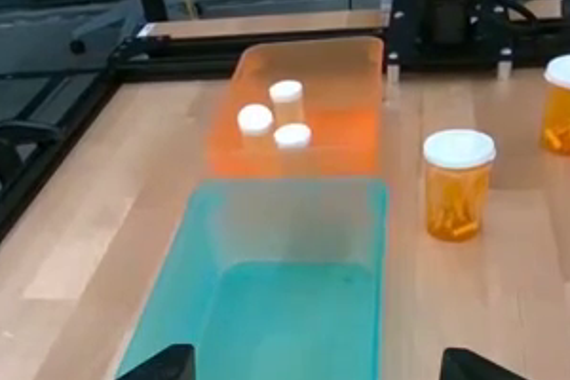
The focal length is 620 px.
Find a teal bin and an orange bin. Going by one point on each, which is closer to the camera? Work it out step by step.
Teal bin: pixel (266, 295), depth ~ 42.2 cm
Orange bin: pixel (333, 65), depth ~ 54.9 cm
Depths: 42.2 < 54.9
Closer to the camera: teal bin
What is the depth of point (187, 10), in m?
2.17
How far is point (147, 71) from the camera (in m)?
0.70
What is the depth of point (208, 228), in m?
0.42
